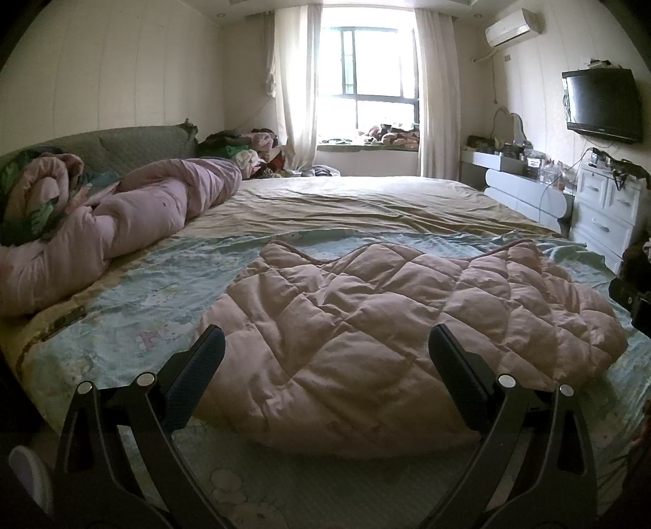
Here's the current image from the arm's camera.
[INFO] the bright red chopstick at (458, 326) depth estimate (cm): No bright red chopstick in view
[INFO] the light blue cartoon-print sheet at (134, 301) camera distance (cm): 43.0
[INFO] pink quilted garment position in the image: (391, 326)
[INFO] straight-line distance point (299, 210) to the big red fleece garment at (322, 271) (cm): Big red fleece garment not found
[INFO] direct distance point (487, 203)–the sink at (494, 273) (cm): No sink in this image
